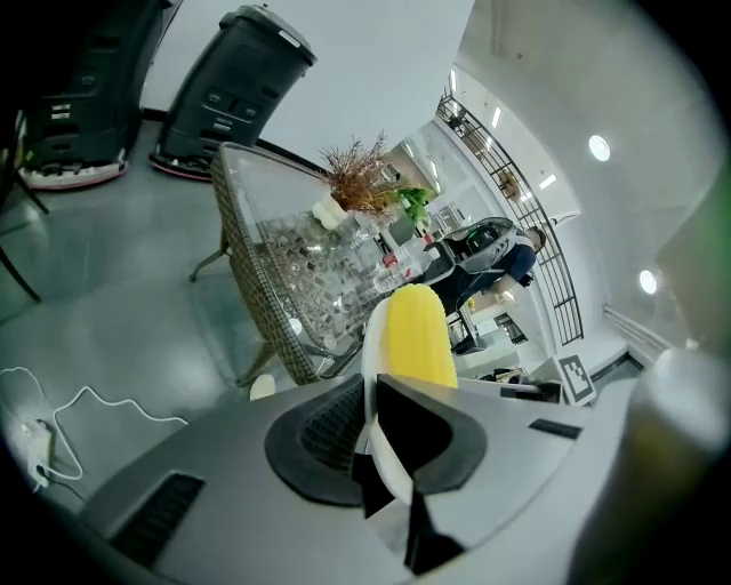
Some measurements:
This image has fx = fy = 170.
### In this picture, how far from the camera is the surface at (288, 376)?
80.2 centimetres

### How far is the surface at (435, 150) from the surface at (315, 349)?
572.2 centimetres

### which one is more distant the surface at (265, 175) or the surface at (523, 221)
The surface at (523, 221)

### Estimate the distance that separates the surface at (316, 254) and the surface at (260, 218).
16.0 centimetres

